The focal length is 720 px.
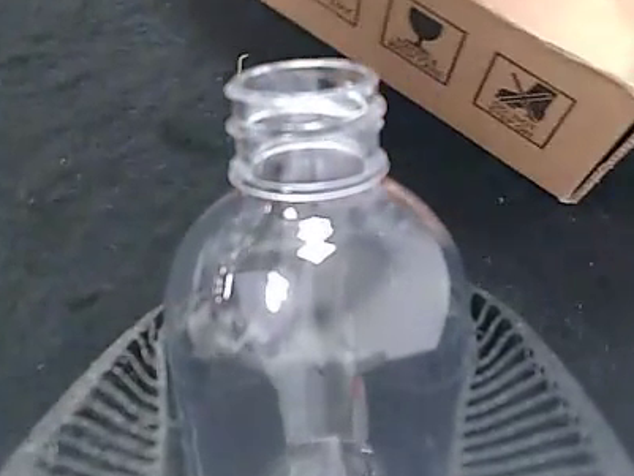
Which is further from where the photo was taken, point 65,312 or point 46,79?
point 46,79

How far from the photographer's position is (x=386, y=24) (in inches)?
7.19

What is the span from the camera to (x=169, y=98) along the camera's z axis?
202 mm

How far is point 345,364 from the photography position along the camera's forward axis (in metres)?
0.107

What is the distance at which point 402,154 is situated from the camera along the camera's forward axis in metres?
0.201

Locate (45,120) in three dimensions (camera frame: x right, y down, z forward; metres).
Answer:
(-0.074, -0.032, 0.197)

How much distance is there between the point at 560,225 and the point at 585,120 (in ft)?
0.134

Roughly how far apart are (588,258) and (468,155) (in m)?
0.043

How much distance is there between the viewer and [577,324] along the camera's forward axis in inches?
7.35

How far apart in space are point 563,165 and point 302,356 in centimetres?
10.4

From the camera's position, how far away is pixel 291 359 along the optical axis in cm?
10.8

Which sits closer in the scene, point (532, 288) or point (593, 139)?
point (593, 139)

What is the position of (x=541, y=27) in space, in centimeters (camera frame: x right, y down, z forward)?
(7.0, -6.6, 22.0)

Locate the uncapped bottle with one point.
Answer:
(315, 293)

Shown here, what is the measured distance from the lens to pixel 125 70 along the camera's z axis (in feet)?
0.672

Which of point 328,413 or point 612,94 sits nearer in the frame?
point 328,413

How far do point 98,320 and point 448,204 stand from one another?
9.5cm

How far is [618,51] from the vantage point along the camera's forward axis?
219 millimetres
